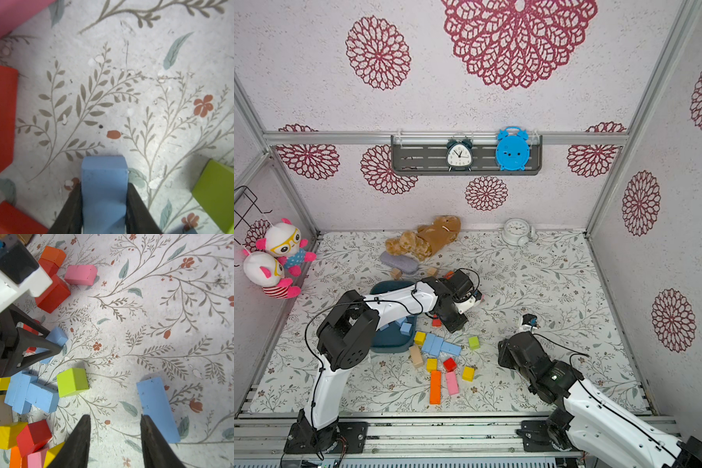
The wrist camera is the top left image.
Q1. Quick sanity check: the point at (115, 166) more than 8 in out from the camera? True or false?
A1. false

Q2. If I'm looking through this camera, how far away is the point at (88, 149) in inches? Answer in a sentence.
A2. In camera coordinates, the point at (88, 149) has a depth of 3.6 in.

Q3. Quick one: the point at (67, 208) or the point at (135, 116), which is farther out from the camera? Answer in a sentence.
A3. Of the point at (135, 116) and the point at (67, 208), the one farther from the camera is the point at (135, 116).

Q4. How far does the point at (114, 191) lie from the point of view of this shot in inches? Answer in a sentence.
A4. Seen from the camera, the point at (114, 191) lies at a depth of 3.3 in.

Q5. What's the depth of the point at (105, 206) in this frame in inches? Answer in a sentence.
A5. From the lens, the point at (105, 206) is about 3.3 in away.

